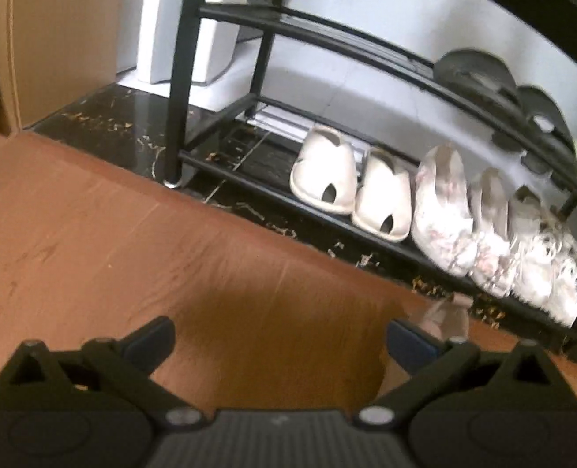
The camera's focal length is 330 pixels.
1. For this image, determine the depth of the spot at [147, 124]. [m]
It's about 0.570m away.
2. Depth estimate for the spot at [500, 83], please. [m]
0.300m, roughly.
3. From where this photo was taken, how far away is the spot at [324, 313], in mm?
I'd say 379mm.
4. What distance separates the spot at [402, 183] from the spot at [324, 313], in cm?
Roughly 23.0cm in a straight line.
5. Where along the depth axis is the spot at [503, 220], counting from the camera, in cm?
Close to 45.2cm.
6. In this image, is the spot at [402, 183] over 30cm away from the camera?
yes
